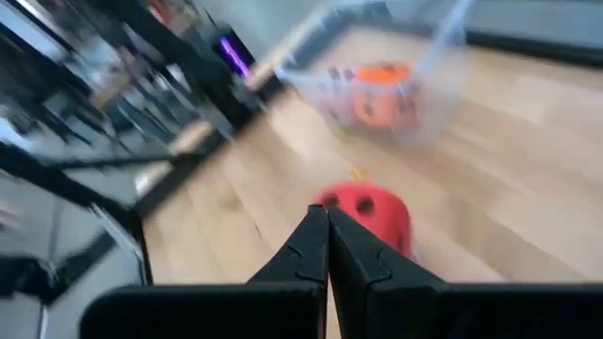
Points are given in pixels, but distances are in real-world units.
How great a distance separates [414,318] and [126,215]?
2.597 feet

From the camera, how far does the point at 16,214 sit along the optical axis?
369.2 centimetres

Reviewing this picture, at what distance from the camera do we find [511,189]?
0.358 m

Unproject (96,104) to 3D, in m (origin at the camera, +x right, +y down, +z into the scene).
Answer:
(-1.113, -0.345, 1.658)

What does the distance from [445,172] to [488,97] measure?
13.9cm

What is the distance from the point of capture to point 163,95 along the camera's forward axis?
3.118 m

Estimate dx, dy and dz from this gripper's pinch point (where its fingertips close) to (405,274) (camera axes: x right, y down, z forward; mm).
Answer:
(11, 3, -48)

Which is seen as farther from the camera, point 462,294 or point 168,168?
point 168,168

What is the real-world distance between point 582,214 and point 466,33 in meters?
0.360

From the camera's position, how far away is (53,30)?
2101 mm

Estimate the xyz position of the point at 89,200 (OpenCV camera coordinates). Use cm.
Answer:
(-44.7, 6.9, 64.3)

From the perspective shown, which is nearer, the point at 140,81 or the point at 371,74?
the point at 371,74

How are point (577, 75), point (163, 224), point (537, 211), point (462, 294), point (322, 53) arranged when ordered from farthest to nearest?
point (322, 53) → point (163, 224) → point (577, 75) → point (537, 211) → point (462, 294)

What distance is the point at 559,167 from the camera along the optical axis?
0.346 m

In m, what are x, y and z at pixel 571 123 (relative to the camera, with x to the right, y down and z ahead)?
(0.327, -0.052, 0.366)

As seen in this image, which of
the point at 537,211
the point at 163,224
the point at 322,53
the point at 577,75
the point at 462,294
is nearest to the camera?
the point at 462,294

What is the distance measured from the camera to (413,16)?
63.2 centimetres

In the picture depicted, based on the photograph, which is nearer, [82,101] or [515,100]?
[515,100]

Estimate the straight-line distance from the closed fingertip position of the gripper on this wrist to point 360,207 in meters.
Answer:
0.155

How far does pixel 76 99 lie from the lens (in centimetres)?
176.0

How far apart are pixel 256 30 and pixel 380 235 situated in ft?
11.205

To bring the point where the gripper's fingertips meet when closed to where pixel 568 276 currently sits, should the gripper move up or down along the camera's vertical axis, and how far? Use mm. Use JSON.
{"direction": "down", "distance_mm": 85}

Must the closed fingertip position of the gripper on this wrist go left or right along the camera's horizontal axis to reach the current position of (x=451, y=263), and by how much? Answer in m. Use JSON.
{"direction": "right", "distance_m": 0.161}

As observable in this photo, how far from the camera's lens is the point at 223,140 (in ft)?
2.405

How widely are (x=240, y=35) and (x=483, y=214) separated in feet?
11.466

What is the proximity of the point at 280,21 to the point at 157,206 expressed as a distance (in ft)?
9.383

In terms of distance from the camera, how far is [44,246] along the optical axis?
2.813 meters
